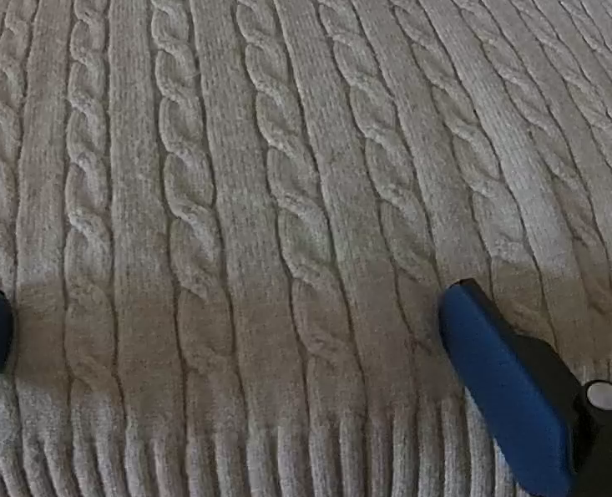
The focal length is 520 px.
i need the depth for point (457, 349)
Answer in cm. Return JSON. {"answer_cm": 10.9}
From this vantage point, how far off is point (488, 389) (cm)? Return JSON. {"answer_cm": 9.6}
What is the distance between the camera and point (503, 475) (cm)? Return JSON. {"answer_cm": 10.7}
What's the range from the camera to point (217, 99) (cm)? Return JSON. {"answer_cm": 13.6}
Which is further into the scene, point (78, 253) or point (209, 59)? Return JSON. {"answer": "point (209, 59)"}
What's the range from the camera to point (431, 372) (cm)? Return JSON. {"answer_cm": 11.4}
